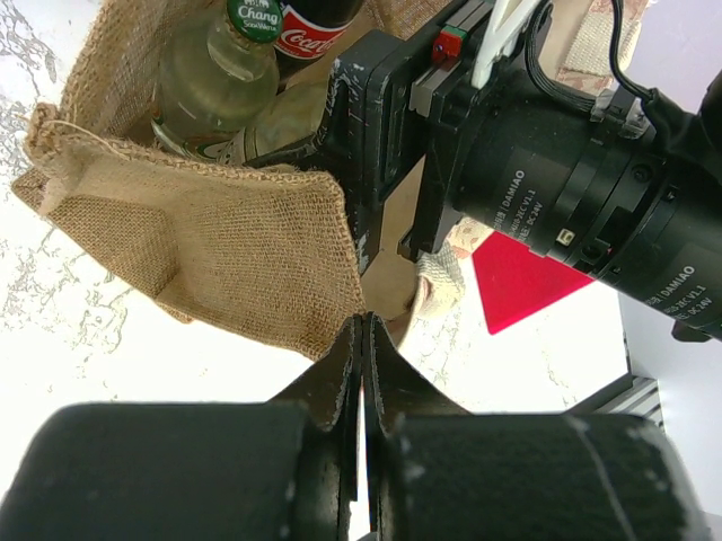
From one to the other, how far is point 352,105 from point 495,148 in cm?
5.3

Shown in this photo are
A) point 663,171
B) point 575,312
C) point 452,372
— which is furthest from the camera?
point 575,312

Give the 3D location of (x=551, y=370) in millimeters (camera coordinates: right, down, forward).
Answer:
(240, 128, 576)

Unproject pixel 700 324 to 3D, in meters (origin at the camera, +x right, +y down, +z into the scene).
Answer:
(0.108, 0.017, 0.141)

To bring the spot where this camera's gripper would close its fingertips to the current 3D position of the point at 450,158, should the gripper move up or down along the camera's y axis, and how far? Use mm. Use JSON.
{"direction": "up", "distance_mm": 54}

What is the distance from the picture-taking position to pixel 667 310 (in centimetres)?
14.5

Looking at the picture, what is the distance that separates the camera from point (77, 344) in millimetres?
302

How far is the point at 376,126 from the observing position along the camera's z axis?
0.121m

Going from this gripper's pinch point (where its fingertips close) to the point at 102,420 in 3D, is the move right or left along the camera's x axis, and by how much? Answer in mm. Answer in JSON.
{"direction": "left", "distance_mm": 18}

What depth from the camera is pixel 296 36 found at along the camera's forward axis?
0.253 m

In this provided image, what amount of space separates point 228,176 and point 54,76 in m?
0.253

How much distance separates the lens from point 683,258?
0.132 meters

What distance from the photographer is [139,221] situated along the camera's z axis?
291 mm

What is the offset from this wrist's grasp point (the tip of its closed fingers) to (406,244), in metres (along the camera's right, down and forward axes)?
(0.018, -0.030, 0.035)

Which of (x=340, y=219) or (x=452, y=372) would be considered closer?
(x=340, y=219)

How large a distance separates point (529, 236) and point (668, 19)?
656 millimetres

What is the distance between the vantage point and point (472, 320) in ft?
1.644

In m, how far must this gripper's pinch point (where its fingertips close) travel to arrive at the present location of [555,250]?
0.073

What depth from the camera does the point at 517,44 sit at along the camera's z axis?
0.144 metres

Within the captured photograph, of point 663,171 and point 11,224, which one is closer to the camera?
point 663,171

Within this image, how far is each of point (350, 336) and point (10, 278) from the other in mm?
281

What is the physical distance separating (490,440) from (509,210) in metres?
0.132

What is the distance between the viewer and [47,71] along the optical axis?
0.298m

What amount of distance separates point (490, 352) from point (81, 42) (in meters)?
0.477

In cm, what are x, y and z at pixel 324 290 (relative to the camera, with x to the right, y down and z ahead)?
(-1.5, 0.6, 15.8)

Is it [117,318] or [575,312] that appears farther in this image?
[575,312]

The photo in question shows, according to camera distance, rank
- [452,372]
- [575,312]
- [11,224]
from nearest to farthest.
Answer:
[11,224]
[452,372]
[575,312]
